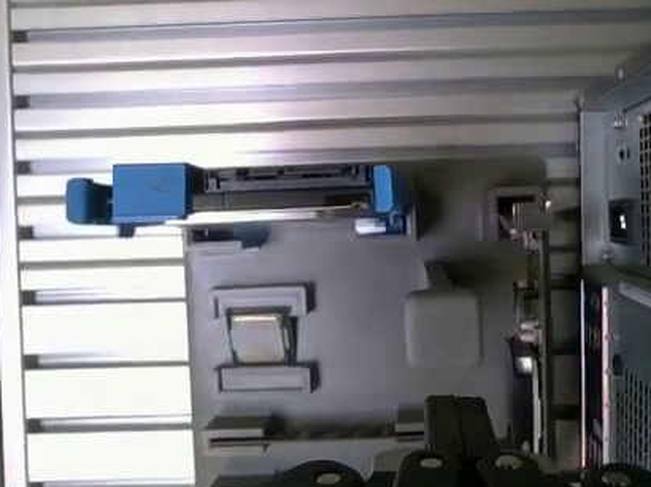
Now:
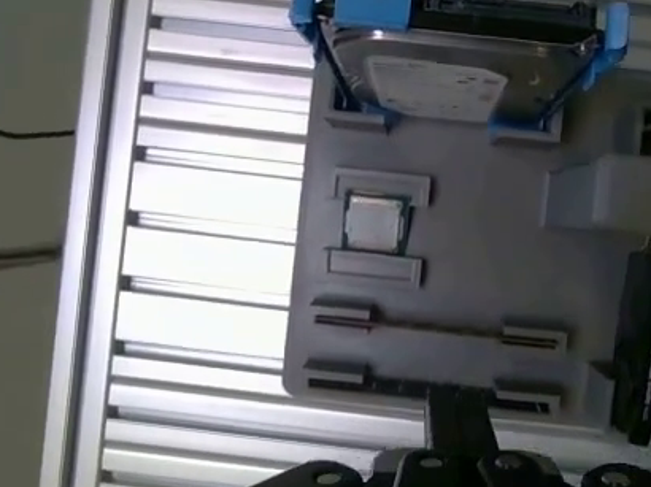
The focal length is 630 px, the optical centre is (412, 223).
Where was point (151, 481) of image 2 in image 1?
out of view
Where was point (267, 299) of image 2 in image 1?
[172, 419]
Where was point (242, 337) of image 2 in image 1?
[152, 461]
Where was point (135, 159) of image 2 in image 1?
[24, 304]
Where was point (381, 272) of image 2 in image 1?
[273, 384]
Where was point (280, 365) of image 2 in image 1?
[192, 482]
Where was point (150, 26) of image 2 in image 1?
[17, 172]
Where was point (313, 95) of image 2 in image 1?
hidden
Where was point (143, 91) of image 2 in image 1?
[21, 237]
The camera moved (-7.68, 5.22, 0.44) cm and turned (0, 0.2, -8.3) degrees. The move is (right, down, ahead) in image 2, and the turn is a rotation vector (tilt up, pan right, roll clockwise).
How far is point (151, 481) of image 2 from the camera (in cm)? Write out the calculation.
Same point in image 1: out of view, so can't triangulate
Depth ≈ 37.6 cm
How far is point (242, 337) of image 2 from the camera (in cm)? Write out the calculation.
Same point in image 1: (152, 461)
Lens distortion: small
With the camera's turn undone = (152, 461) rotated by (0, -0.2, 8.3) degrees = (118, 421)
Shift in x = 118 − 242 = -124 px
Pixels from centre = 118 − 412 = -294 px
Depth = (focal length × move right − pixels from centre × move ahead) / shift = (630 × (-7.68) − (-294) × 0.44) / (-124) = (-4838.4 − (-129.36)) / (-124) = -4709.04 / (-124) = 38.0 cm
